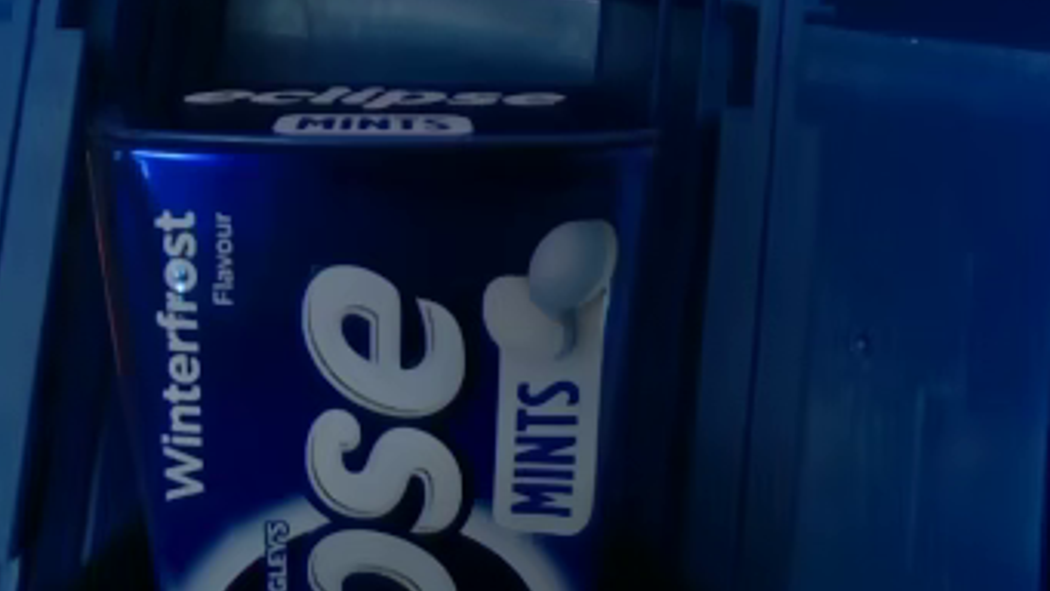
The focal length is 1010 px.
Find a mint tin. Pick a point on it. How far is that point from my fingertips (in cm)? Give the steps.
Where the fingertips would meet: pixel (404, 510), depth ≈ 9.9 cm
Mint tin: pixel (380, 441), depth ≈ 6.6 cm
Forward = object depth − fingertip depth = 6.6 − 9.9 = -3.3 cm
Right of the fingertips ≈ -0.2 cm
Down from the fingertips ≈ -1.5 cm
Straight-line distance = √(forward² + right² + down²) = √((-3.3)² + (-0.2)² + (-1.5)²) = 3.6 cm
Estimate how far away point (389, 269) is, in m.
0.065
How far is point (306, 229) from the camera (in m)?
0.065
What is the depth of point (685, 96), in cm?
15.4
